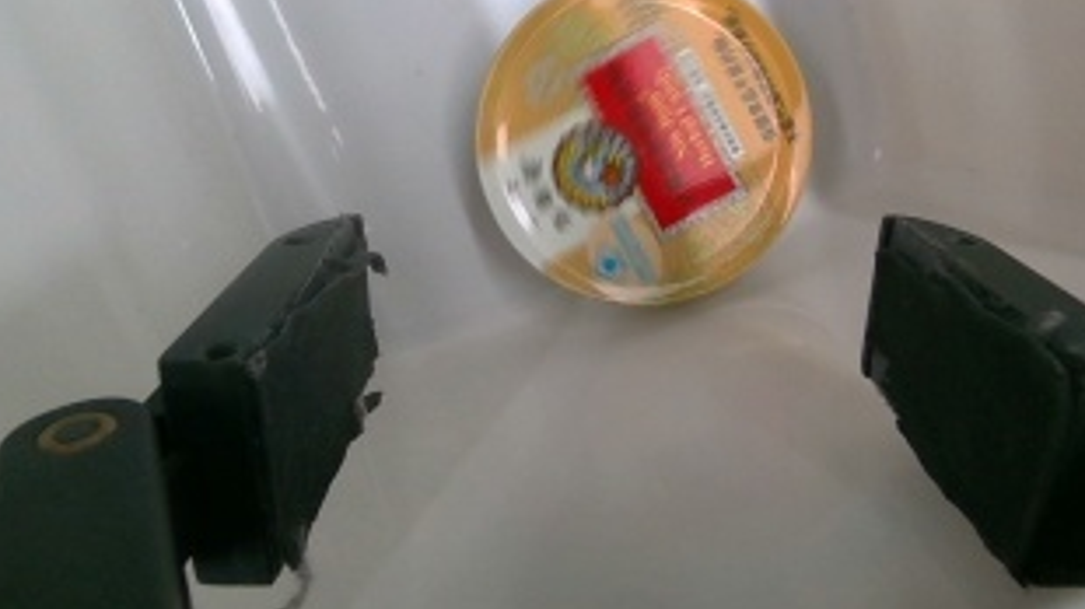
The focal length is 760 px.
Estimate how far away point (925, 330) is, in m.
0.088
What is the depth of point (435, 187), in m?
0.183
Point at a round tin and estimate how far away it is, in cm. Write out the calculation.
Location: (645, 131)
Opposite edges: (477, 136), (810, 136)
Size in the image = 810 - 477 = 333 px
Actual size ≈ 7.1 cm
Distance from the camera = focal length · actual size / size in the image = 760 · 7.1 / 333 = 16.2 cm
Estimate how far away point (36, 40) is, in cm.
16.6
